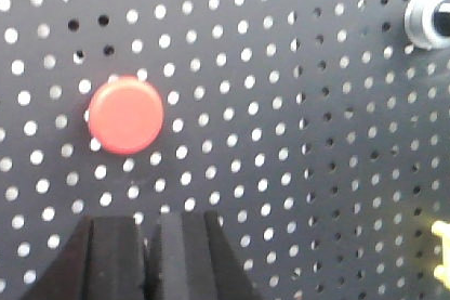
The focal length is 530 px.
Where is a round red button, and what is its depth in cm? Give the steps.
Position in the image: (127, 107)
Edges: (126, 77), (126, 154)
Span in the image = 154 - 77 = 77 px
Physical span ~ 3.9 cm
Depth = focal length * physical span / span in the image = 530 * 3.9 / 77 = 26.8 cm
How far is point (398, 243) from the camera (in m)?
0.361
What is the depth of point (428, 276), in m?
0.374
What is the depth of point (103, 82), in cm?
28.2
